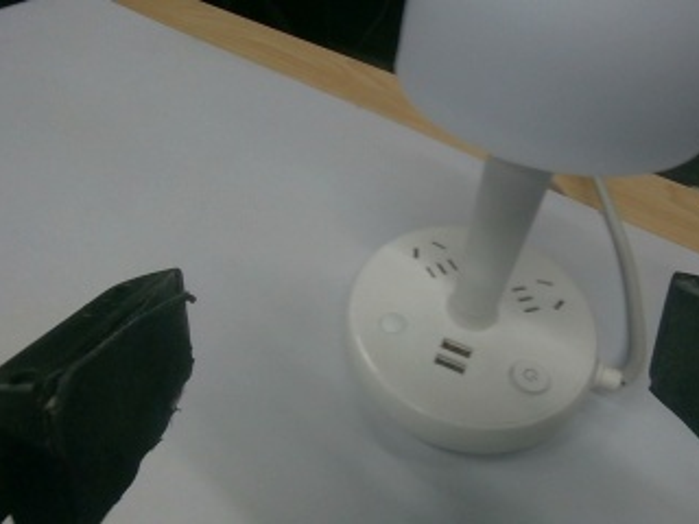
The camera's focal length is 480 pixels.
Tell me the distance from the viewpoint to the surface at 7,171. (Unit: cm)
32.9 cm
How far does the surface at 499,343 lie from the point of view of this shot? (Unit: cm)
20.8 cm
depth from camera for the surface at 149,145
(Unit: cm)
35.1 cm
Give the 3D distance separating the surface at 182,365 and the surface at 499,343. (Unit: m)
0.158 m
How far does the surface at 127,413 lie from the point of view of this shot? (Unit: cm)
7.0 cm
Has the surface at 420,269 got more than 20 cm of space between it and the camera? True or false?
True
